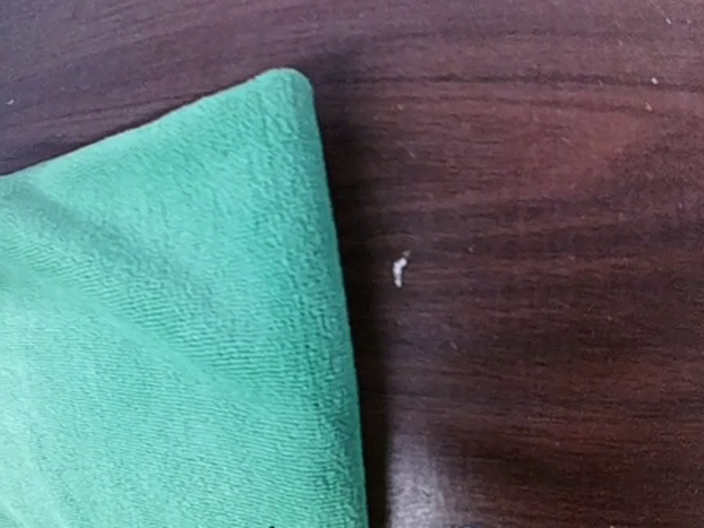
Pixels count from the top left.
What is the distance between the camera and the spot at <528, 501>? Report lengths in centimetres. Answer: It's 11.3 centimetres away.
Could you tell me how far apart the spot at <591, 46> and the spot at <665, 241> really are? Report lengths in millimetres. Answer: About 49 millimetres.
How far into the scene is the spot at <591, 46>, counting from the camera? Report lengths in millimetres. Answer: About 111 millimetres.
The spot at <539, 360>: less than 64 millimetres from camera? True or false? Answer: false
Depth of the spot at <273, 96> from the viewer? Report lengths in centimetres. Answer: Depth: 11.3 centimetres.
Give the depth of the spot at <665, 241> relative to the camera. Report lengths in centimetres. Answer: 10.4 centimetres, roughly.
